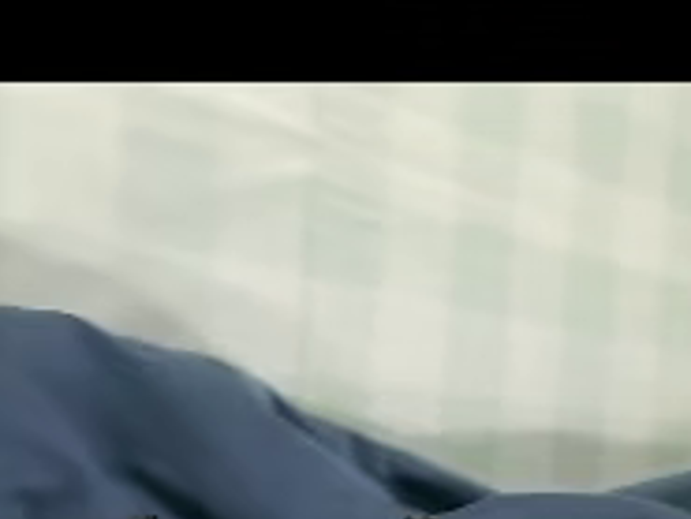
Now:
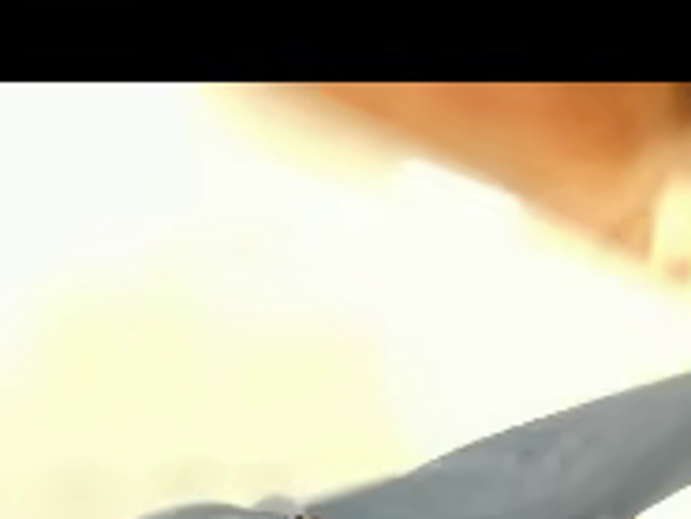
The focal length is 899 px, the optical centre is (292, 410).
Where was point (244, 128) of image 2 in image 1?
out of view
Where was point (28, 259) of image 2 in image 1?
out of view
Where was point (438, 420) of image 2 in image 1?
out of view
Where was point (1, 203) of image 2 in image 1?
out of view
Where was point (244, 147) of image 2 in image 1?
out of view
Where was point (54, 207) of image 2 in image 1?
out of view
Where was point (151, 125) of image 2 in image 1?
out of view
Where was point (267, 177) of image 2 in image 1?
out of view
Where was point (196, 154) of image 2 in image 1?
out of view
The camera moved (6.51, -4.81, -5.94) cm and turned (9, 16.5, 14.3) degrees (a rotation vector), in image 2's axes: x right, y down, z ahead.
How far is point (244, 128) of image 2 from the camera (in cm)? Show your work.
Match in image 1: out of view, so can't triangulate
Depth ≈ 64.0 cm
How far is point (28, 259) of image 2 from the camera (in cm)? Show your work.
Match in image 1: out of view, so can't triangulate
Depth ≈ 45.9 cm
